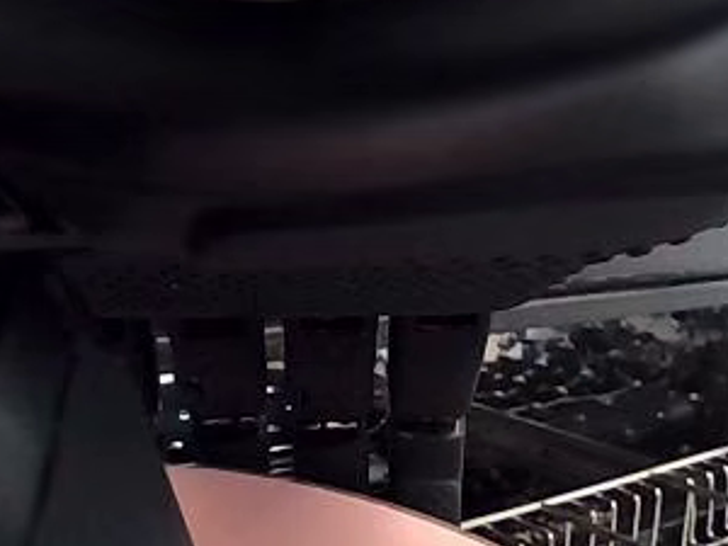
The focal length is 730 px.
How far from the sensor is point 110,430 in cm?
6.2

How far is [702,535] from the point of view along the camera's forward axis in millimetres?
489

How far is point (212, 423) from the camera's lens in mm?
130

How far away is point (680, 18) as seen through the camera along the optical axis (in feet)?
0.178

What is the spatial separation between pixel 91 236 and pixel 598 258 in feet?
0.151

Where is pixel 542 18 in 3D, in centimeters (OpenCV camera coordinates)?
(1.2, -1.7, 5.2)

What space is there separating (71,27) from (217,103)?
0.034 ft

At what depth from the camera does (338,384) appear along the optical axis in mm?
139

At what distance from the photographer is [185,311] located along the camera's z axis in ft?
0.249

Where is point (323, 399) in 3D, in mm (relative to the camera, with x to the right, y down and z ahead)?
(-8, 24, 139)

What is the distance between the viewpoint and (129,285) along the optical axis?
7.2cm

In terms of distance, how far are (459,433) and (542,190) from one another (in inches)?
3.04

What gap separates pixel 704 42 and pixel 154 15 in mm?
38

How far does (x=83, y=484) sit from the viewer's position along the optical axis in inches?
2.31

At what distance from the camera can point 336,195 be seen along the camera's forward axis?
5.9cm

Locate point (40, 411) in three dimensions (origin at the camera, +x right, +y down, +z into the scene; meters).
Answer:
(-0.026, 0.011, 0.055)
